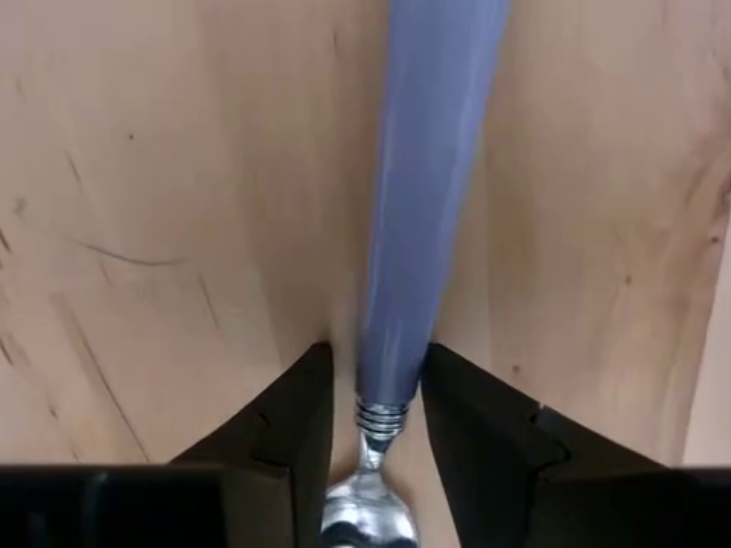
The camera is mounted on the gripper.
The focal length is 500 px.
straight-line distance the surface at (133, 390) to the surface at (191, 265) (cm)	3.4
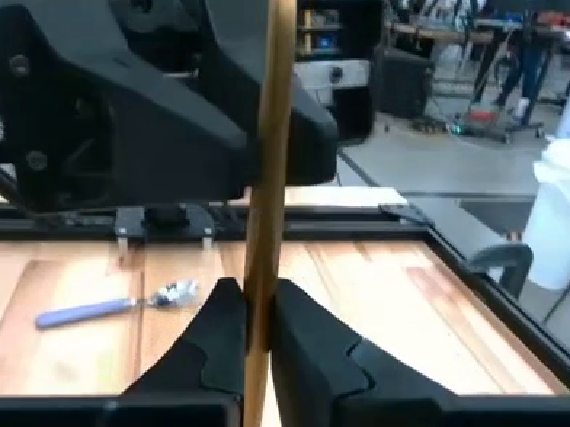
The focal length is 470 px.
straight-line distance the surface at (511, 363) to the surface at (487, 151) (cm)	385.6
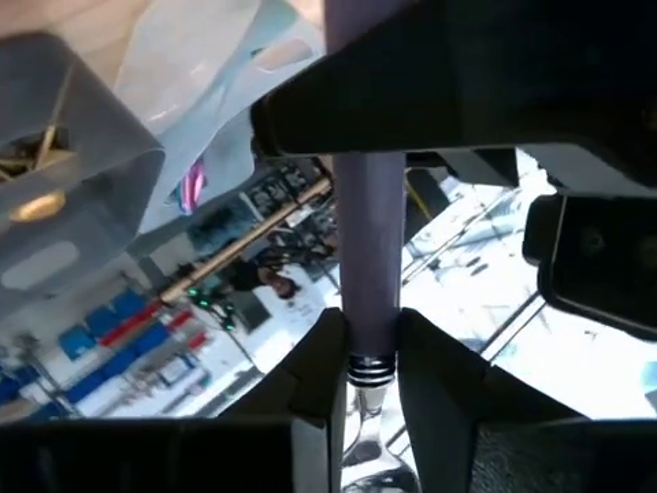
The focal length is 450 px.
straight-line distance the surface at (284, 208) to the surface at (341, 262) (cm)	264.7
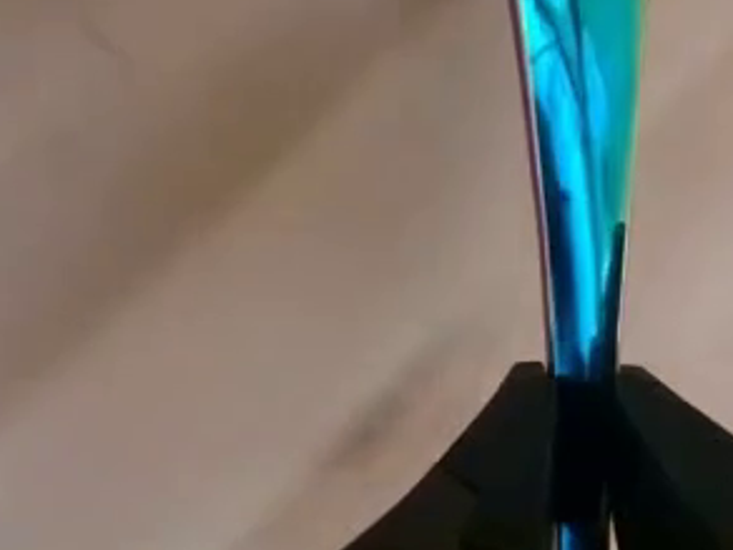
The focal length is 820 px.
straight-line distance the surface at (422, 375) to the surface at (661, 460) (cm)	7.4
